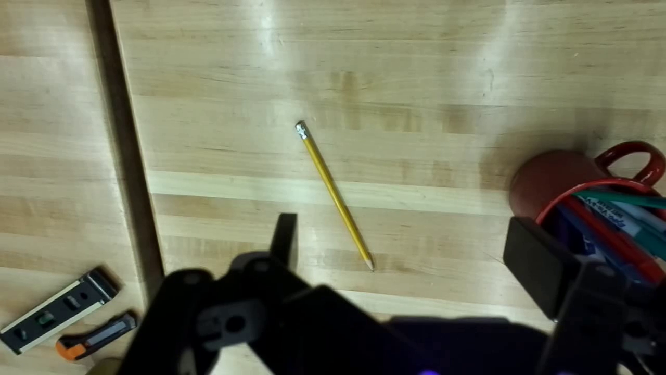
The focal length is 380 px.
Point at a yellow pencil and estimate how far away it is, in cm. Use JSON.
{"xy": [337, 198], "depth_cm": 38.0}
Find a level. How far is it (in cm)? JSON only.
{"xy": [58, 312], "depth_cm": 49.3}
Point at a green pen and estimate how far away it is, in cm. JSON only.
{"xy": [616, 199], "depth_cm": 27.5}
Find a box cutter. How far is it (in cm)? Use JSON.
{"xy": [96, 335], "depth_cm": 50.8}
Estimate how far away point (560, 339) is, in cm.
7.9
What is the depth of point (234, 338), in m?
0.11
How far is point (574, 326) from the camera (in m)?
0.08
